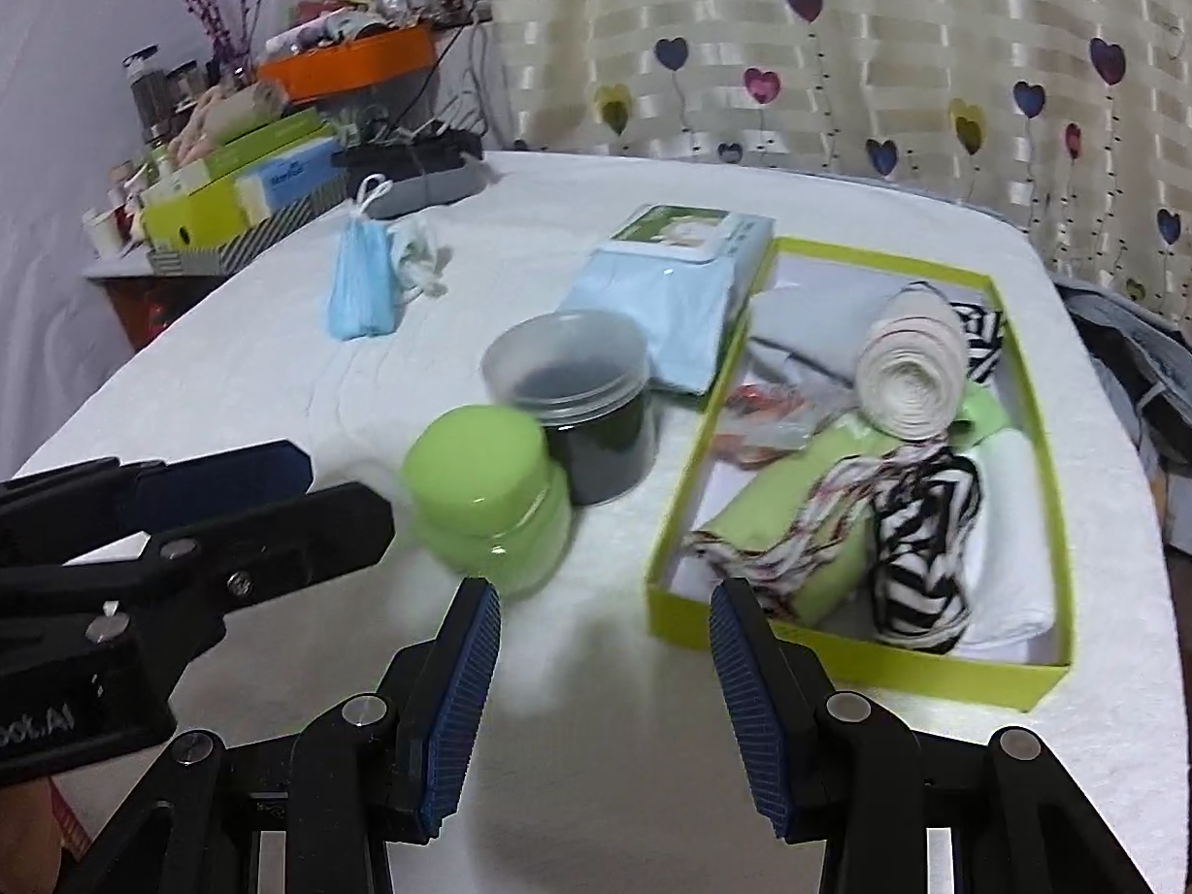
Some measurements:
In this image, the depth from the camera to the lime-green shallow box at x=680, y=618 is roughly 195 mm.
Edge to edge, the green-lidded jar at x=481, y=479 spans 57 mm.
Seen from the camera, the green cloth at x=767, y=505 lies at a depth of 203 mm.
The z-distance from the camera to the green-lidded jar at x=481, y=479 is 197 mm.
